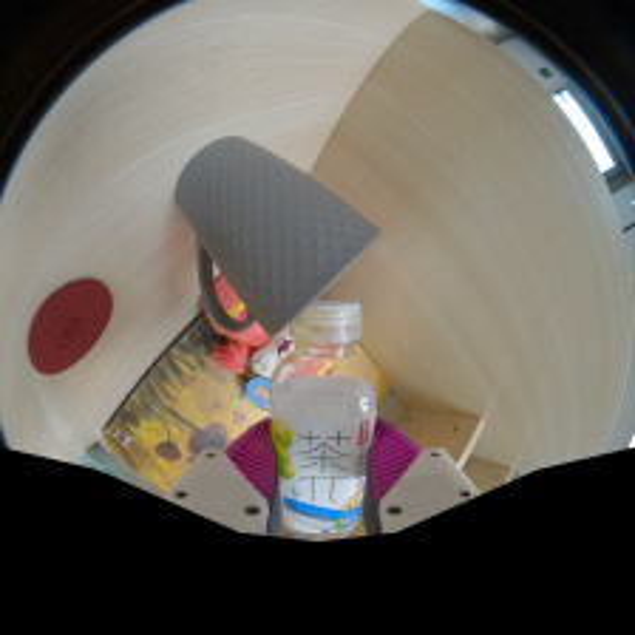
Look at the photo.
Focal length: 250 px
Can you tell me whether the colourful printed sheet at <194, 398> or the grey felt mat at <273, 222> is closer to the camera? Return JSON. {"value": "grey felt mat"}
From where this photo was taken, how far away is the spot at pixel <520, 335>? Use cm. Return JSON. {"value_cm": 21.5}
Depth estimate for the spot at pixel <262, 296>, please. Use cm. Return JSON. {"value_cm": 11.4}
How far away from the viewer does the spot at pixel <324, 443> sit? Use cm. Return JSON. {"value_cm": 10.5}
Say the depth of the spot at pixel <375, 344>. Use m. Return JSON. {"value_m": 0.470}
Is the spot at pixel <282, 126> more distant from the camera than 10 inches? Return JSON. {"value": false}
